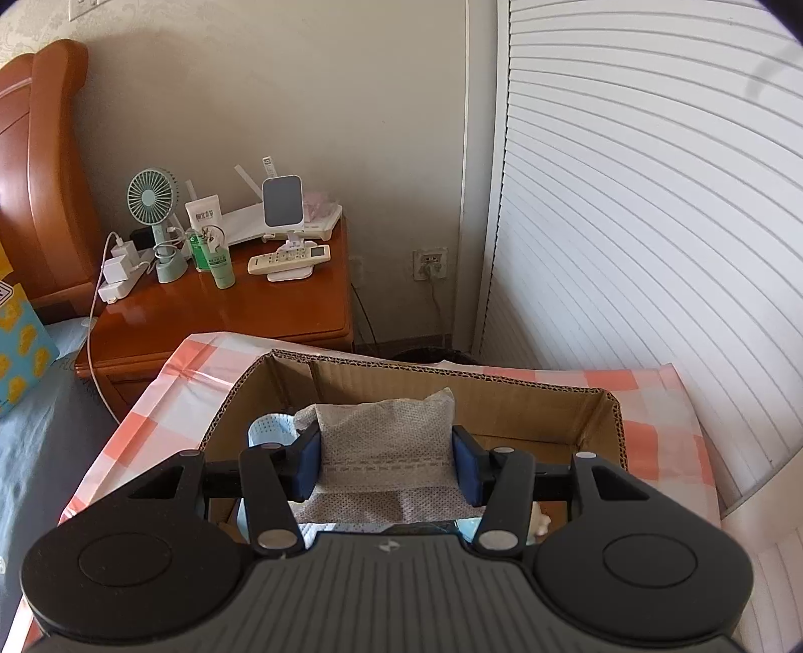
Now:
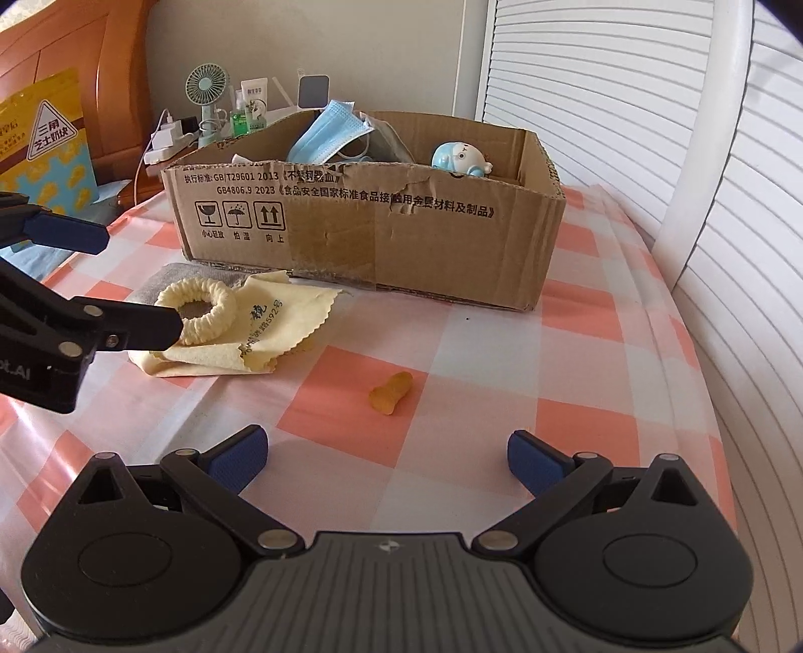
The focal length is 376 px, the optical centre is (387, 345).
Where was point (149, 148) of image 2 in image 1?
[102, 282]
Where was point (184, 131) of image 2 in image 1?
[139, 249]
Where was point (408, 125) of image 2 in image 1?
[417, 387]
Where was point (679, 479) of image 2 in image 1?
on the gripper
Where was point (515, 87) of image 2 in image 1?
[546, 166]
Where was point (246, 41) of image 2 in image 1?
[197, 120]
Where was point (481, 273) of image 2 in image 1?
out of view
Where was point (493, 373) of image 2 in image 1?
out of view
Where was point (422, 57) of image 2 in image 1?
[419, 117]
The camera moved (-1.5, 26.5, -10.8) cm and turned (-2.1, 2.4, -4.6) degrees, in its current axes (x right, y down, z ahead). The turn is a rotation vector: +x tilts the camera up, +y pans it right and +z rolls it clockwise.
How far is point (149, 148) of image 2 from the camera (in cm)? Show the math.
Same point in image 1: (102, 282)
Lens distortion: too large to triangulate
Estimated depth ≈ 65.8 cm
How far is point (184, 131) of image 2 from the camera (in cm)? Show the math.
Same point in image 1: (139, 249)
Lens distortion: too large to triangulate
Estimated depth ≈ 71.9 cm
